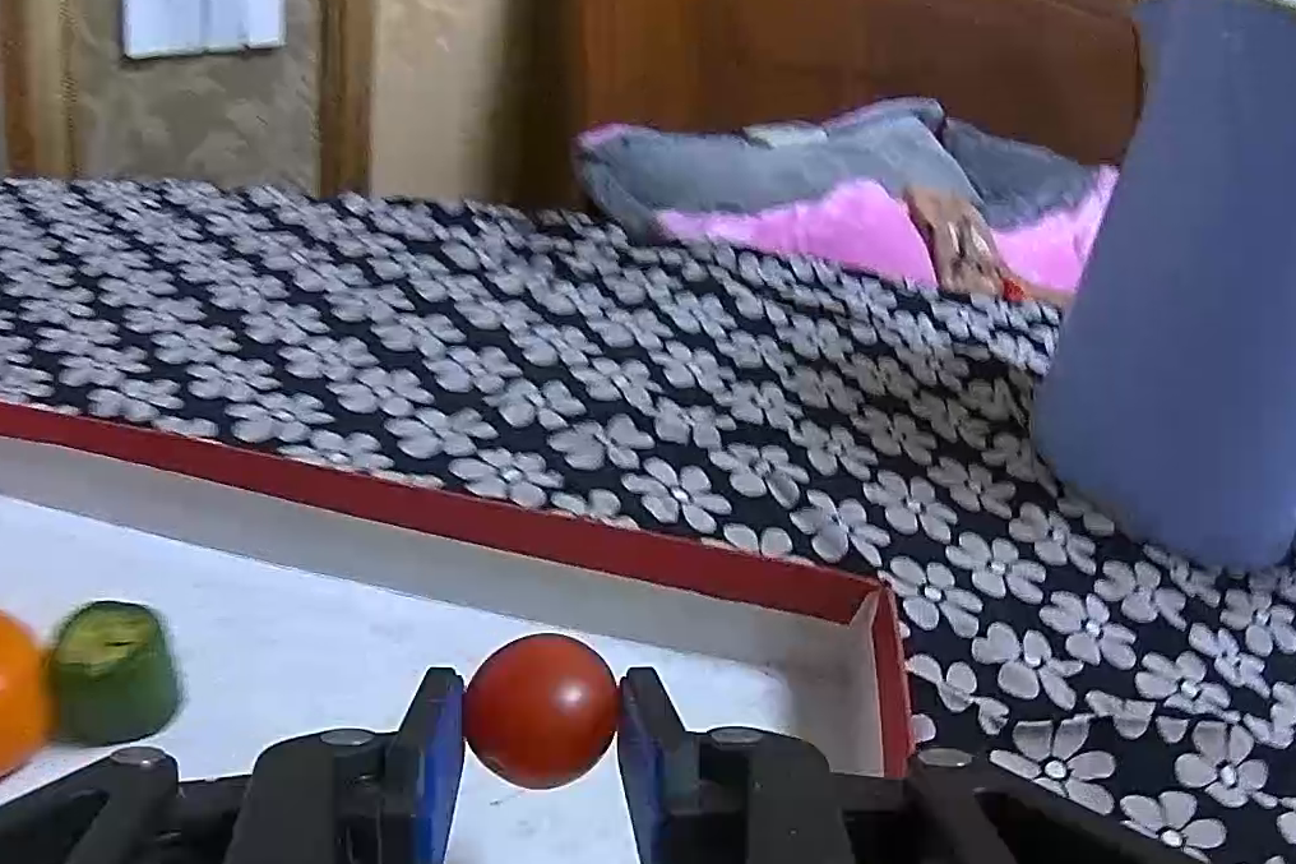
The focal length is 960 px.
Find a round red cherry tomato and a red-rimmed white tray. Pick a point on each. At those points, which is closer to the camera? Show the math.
Round red cherry tomato: pixel (546, 712), depth: about 13.1 cm
Red-rimmed white tray: pixel (856, 636), depth: about 24.0 cm
Depths: 13.1 < 24.0
Closer: round red cherry tomato
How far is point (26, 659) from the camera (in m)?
0.199
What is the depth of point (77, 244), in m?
0.495
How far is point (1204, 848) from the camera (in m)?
0.195
